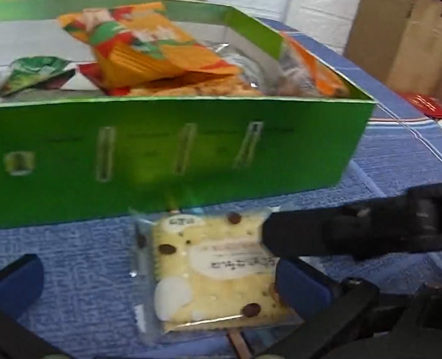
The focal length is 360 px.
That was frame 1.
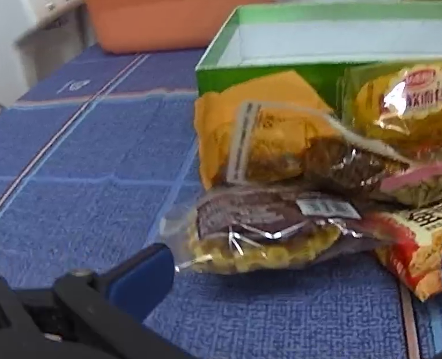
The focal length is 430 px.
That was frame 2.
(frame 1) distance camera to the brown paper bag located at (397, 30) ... 68.9cm
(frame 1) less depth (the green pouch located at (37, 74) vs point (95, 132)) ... point (95, 132)
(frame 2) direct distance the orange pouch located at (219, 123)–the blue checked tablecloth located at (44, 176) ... 19.9cm
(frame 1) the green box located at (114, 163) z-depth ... 15.8cm
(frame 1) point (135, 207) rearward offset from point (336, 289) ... 8.1cm
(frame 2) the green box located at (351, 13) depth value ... 47.4cm
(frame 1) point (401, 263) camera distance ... 20.9cm
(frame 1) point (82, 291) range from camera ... 14.4cm
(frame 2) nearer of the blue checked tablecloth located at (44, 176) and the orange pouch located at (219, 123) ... the orange pouch
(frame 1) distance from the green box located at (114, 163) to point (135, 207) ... 3.3cm
